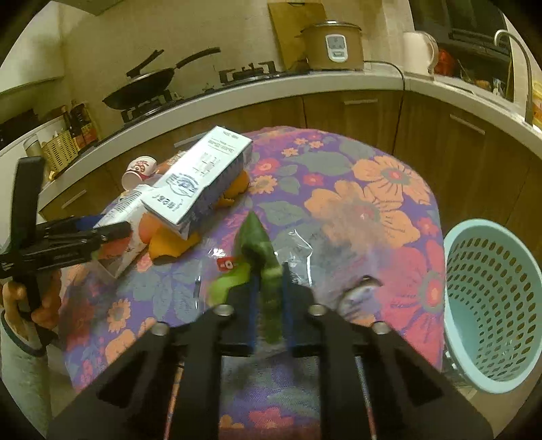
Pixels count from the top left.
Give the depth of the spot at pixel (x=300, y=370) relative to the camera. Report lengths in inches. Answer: about 4.4 inches
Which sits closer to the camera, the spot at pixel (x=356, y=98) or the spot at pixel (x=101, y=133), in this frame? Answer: the spot at pixel (x=356, y=98)
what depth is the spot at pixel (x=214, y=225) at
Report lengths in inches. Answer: about 9.4 inches
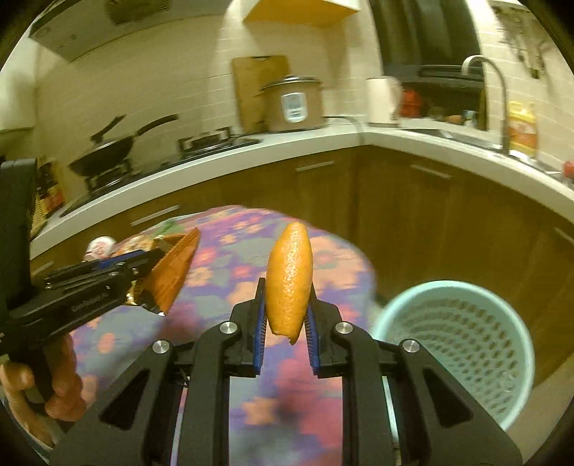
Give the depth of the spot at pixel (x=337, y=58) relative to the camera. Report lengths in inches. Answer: about 39.3 inches
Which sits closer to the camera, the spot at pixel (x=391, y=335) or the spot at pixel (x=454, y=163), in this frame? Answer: the spot at pixel (x=391, y=335)
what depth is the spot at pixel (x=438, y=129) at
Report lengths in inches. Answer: about 32.4 inches
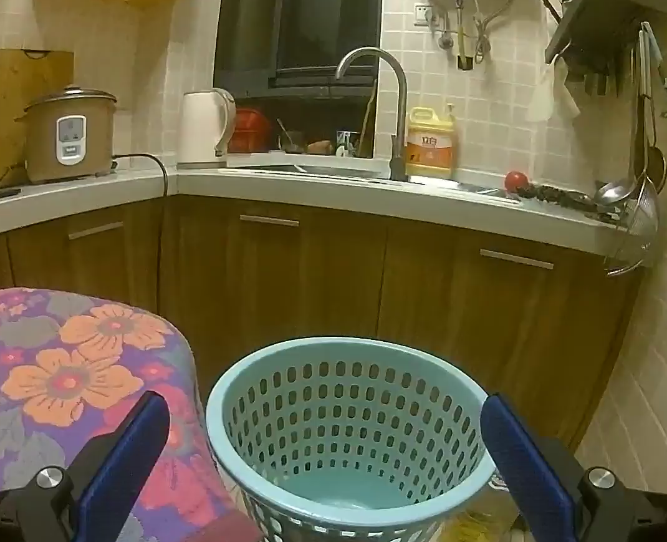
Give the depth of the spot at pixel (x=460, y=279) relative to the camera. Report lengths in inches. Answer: about 27.2 inches
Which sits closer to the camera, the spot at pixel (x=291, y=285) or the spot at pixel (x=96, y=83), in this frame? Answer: the spot at pixel (x=291, y=285)
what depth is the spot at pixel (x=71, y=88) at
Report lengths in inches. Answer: about 30.7 inches
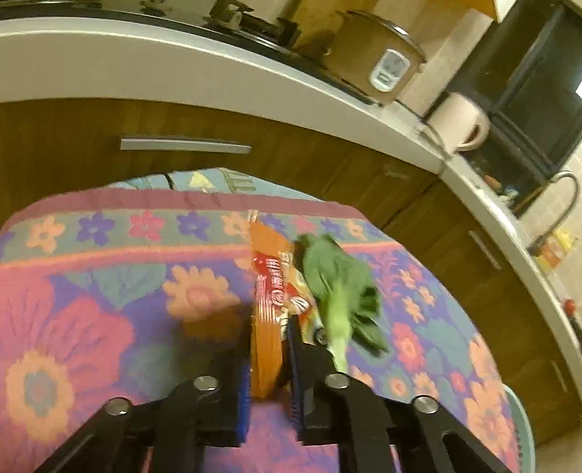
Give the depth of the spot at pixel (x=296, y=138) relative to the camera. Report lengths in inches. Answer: about 13.9 inches
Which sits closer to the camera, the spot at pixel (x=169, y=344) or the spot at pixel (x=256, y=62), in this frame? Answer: the spot at pixel (x=169, y=344)
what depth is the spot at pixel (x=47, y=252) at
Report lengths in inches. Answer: about 5.3 inches
